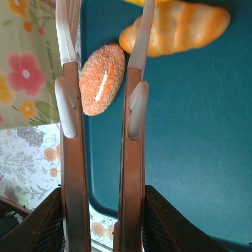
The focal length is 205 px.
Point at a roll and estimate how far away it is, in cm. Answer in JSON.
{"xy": [101, 78], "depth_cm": 28.4}
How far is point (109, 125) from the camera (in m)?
0.339
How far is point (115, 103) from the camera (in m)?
0.329
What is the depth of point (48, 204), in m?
0.073
